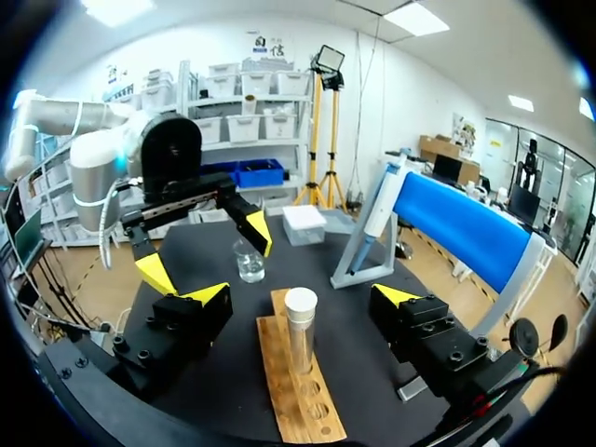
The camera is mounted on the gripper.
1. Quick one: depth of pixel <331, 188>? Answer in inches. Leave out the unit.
82.9
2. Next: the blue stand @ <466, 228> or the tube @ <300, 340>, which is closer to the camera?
tube
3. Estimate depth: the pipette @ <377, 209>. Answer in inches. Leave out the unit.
11.1
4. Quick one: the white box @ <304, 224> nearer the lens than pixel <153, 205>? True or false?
False
